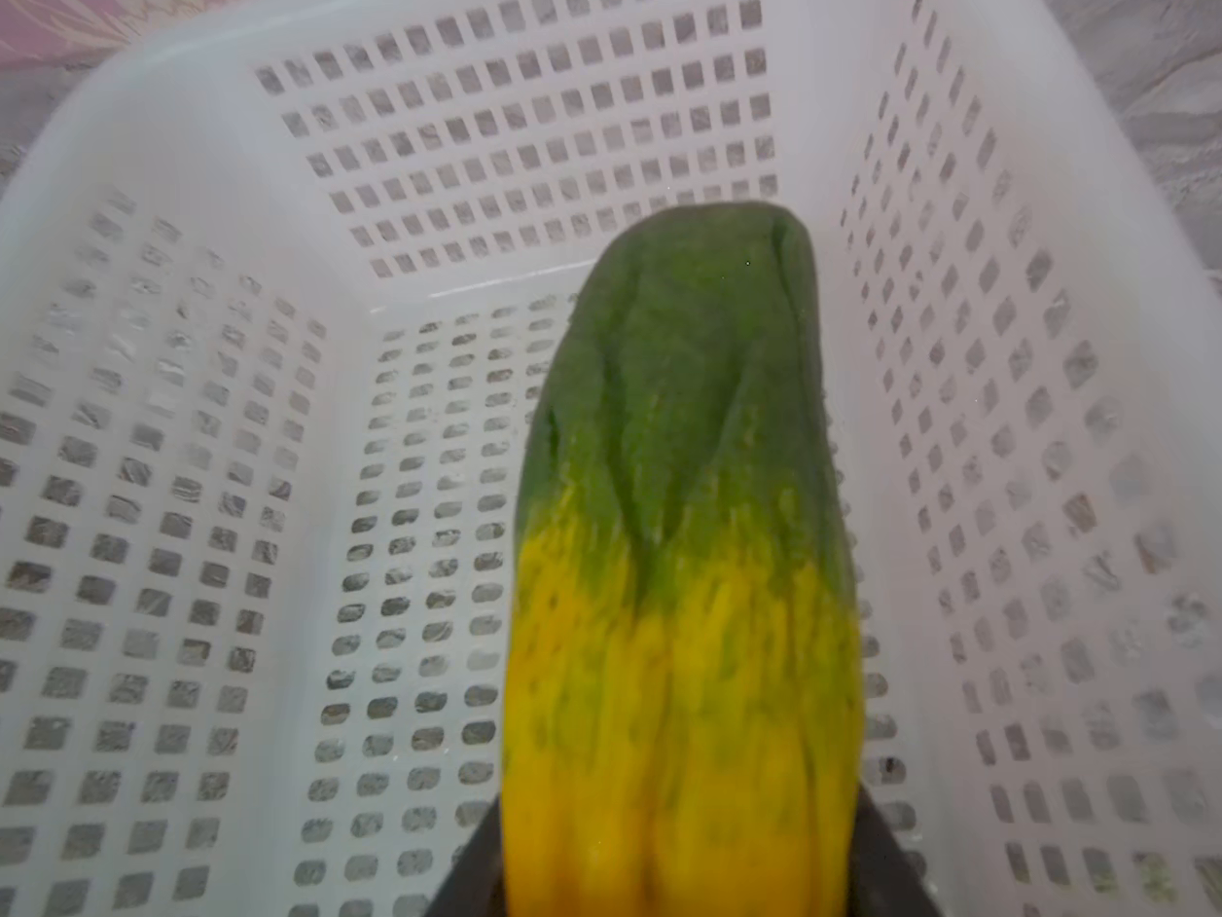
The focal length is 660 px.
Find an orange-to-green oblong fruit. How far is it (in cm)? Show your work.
Location: (681, 450)
Edge pixels: (513, 605), (856, 605)
Apparent size = 856 - 513 = 343 px
True size ~ 4.1 cm
Distance from the camera = focal length * true size / apparent size = 660 * 4.1 / 343 = 7.9 cm
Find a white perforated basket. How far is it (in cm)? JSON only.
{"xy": [507, 95], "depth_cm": 21.1}
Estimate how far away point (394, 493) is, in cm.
23.3
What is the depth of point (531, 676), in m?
0.073
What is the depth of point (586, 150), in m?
0.230
